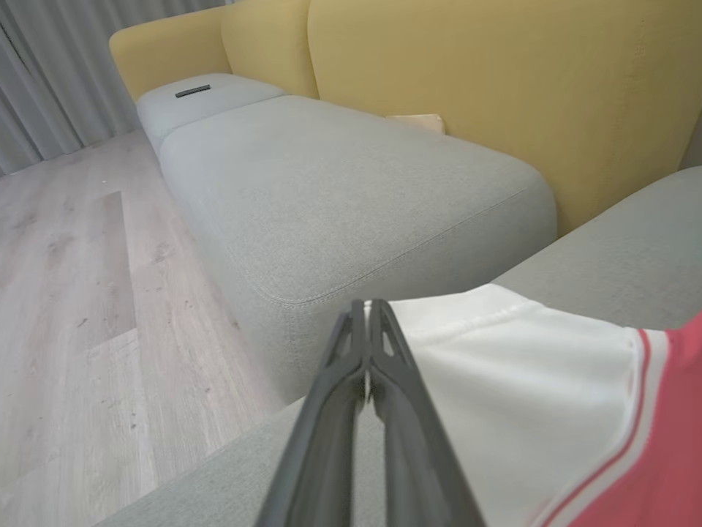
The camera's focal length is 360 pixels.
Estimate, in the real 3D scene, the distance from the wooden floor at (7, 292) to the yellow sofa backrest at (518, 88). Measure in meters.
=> 1.723 metres
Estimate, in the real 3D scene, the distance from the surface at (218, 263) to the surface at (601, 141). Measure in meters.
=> 0.678 metres
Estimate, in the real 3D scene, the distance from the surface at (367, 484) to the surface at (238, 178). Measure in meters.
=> 0.650 metres
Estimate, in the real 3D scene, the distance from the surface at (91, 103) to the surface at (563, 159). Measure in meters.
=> 3.416 metres
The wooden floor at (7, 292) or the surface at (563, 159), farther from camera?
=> The wooden floor at (7, 292)
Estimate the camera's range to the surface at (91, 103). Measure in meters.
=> 2.817 metres
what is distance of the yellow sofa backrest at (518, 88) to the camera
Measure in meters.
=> 0.650 metres
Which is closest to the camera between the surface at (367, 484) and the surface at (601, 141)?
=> The surface at (367, 484)
